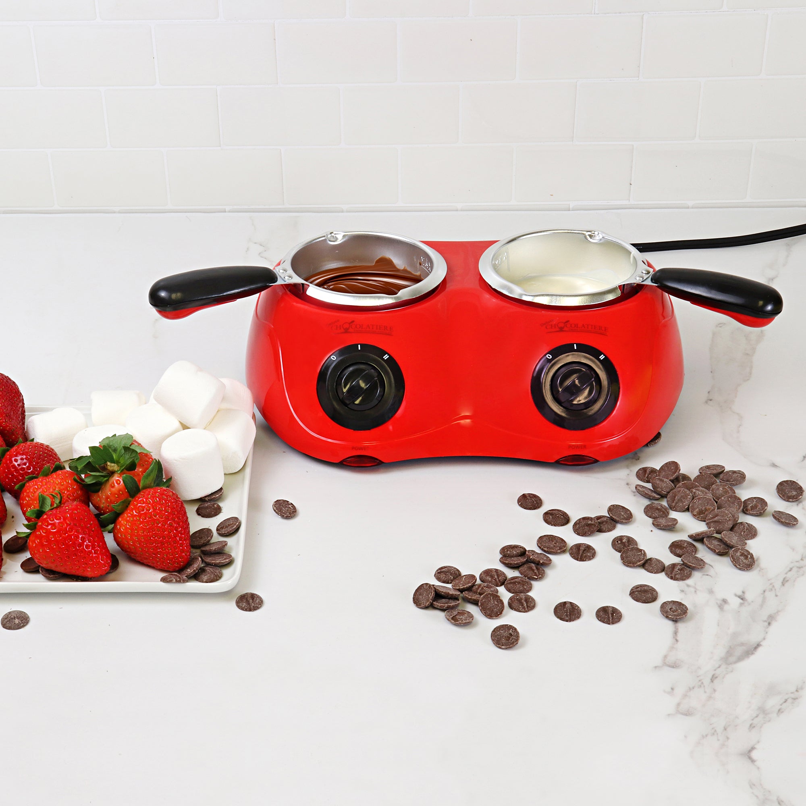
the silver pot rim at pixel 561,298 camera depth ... 0.76 m
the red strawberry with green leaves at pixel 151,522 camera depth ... 0.69 m
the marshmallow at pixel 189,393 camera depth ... 0.75 m
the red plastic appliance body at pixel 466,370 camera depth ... 0.77 m
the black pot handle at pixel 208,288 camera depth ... 0.75 m
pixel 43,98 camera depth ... 1.06 m
